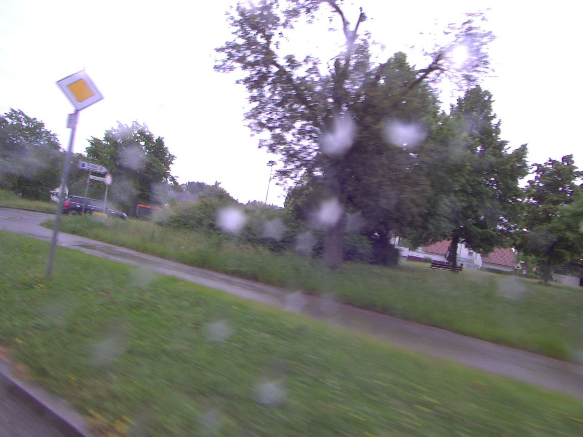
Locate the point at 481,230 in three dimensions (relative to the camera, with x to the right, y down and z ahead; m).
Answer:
(10.02, 0.60, 18.26)

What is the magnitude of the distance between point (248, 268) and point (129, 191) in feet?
94.6

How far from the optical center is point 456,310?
6.30 m

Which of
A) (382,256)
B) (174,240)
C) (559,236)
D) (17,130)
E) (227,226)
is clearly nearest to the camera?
(174,240)

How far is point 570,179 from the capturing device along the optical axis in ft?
81.1

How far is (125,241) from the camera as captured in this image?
11612 millimetres

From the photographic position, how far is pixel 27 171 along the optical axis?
33.8 m

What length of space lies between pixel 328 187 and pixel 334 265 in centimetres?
192

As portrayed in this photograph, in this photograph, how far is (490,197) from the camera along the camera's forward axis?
20025mm

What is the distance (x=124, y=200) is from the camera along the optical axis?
33118 mm

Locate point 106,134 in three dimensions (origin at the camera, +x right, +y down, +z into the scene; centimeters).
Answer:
(-1697, -741, 3460)

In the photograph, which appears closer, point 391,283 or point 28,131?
point 391,283

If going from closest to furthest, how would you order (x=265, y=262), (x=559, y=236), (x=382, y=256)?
(x=265, y=262) → (x=382, y=256) → (x=559, y=236)

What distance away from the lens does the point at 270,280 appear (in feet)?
27.0

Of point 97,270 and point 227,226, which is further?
point 227,226

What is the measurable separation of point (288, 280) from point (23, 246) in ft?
18.2

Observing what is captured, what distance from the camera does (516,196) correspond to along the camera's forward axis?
1975 cm

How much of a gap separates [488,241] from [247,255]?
662 inches

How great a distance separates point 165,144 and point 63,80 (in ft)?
108

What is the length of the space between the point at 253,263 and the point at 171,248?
2865 millimetres

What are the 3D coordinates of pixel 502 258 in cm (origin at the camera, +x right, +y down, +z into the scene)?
(4074, 741, 6662)

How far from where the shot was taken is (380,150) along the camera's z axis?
811 centimetres

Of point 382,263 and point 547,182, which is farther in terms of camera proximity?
point 547,182
